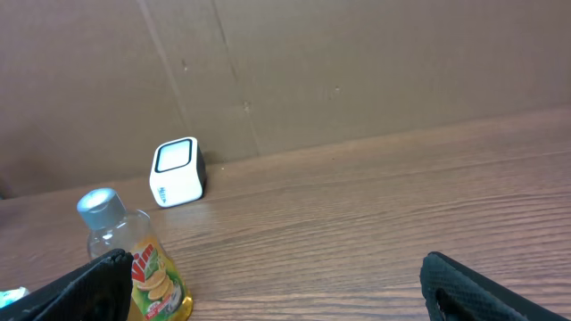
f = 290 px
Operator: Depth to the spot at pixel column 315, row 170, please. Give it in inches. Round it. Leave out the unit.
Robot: 21
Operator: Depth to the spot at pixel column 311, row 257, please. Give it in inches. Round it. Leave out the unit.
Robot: 14
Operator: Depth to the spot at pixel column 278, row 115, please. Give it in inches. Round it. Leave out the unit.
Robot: 24
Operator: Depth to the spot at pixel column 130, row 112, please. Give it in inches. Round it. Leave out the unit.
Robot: 26
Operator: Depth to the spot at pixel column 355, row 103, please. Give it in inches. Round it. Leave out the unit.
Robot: 23
